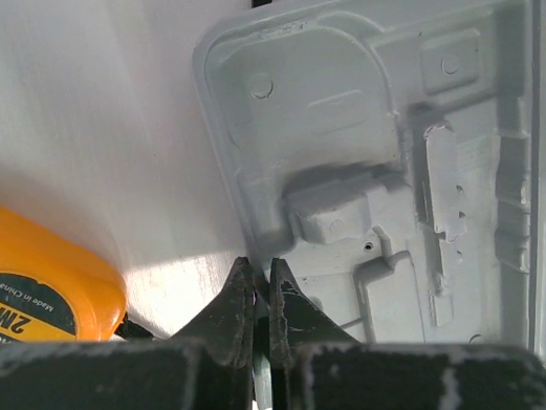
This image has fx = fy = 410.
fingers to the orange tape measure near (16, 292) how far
around 3.1 in
